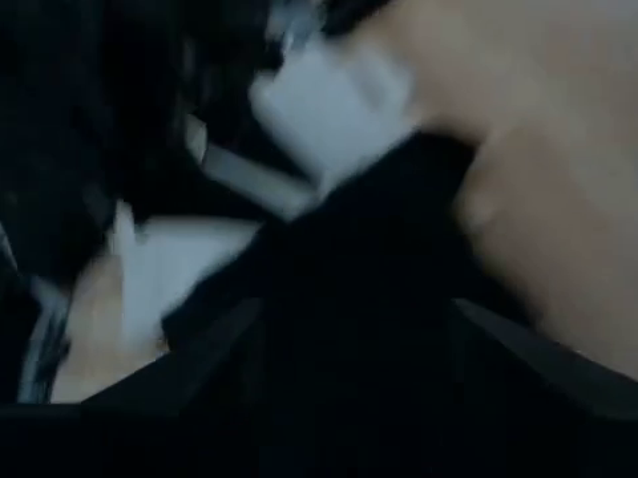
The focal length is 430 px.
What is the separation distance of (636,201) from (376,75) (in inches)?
9.75

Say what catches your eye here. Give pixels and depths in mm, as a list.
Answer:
- black cloth (368, 267): 286 mm

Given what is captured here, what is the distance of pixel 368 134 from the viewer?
0.352m

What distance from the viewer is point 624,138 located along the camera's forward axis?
0.235m

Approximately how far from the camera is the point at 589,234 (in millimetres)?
221

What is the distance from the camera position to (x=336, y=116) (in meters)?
0.381

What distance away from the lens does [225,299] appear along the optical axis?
343 mm

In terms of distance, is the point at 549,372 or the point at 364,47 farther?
the point at 364,47

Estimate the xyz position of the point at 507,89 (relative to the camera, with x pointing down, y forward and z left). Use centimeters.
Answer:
(-10.4, 30.1, -13.1)

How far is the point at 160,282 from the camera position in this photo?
1.294 feet

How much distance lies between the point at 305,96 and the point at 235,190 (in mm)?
234

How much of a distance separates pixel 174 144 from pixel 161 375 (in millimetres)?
150

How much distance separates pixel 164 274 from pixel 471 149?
280mm

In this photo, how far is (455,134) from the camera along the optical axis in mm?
306

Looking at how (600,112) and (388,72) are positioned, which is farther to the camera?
(388,72)

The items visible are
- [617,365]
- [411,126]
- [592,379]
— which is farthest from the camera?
[411,126]

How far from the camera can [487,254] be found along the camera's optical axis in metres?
0.247

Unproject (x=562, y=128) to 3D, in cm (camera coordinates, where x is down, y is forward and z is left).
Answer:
(-6.7, 26.0, -14.7)
